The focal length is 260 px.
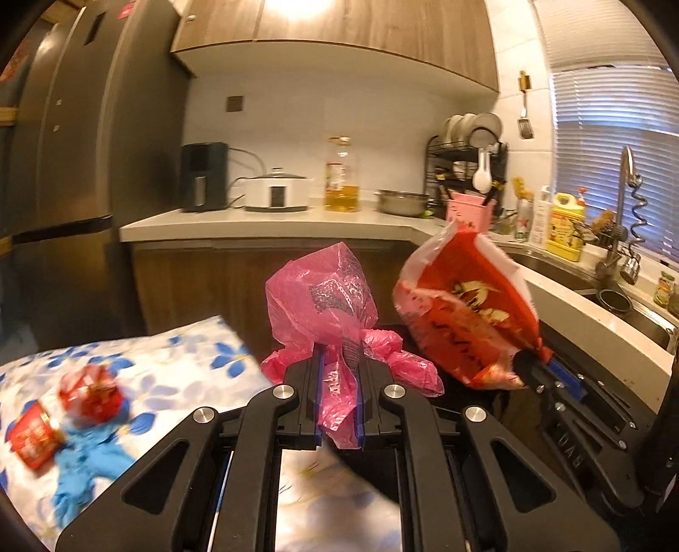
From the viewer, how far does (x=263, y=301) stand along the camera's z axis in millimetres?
835

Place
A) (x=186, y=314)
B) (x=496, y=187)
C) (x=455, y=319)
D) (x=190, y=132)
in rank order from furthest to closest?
1. (x=190, y=132)
2. (x=186, y=314)
3. (x=496, y=187)
4. (x=455, y=319)

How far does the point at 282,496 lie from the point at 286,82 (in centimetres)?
150.4

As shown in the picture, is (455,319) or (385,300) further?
(385,300)

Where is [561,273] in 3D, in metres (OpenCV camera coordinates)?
(0.727, -0.014, 0.623)

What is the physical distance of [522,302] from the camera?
14.1 centimetres

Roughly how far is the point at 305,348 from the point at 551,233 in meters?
0.995

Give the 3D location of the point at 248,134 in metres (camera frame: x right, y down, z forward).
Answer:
(-0.444, -0.710, 1.111)

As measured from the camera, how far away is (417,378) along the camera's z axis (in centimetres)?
11.8

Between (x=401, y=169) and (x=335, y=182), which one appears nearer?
(x=335, y=182)

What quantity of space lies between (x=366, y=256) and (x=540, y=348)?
0.729m

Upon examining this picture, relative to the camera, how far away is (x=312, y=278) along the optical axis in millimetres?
129

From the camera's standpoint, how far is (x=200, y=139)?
1.062 metres

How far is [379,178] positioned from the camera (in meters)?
1.310

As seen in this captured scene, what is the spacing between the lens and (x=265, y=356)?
911mm

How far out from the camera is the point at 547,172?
2.441 feet

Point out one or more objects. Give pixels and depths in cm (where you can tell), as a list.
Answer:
- red crumpled wrapper (91, 391)
- blue glove (85, 463)
- red can (32, 433)
- crumpled pink plastic bag (323, 297): 12.2 cm

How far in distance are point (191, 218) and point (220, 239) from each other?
0.521 ft
